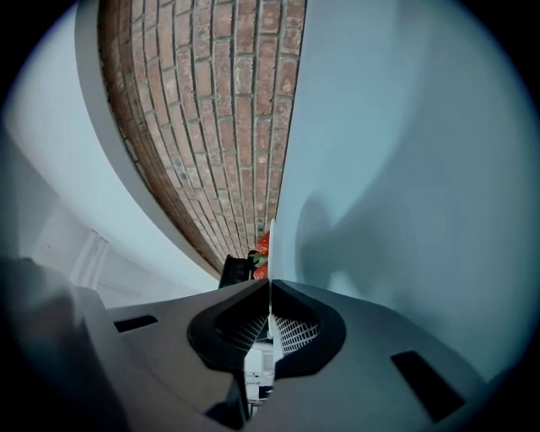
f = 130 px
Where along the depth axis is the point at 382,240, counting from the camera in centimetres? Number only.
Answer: 6.2
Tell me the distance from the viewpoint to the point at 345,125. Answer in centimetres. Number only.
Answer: 9.7
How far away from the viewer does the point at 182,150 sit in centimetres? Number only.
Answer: 40.1
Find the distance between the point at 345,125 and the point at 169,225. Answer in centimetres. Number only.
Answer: 93.0
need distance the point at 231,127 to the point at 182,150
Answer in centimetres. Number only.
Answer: 22.0
